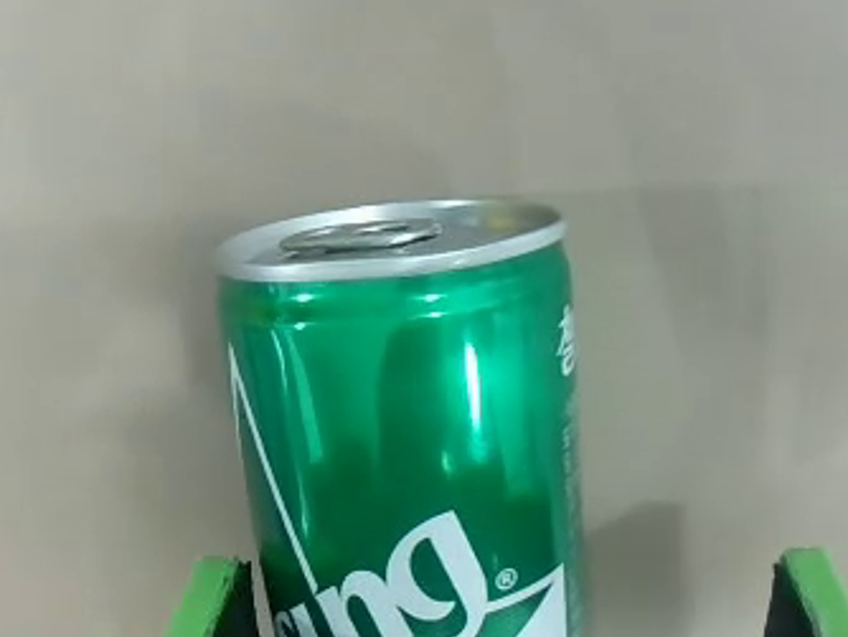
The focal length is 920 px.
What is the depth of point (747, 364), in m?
0.16
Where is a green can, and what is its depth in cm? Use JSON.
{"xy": [410, 529], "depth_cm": 11.7}
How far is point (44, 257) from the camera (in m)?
0.16
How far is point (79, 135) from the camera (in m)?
0.16
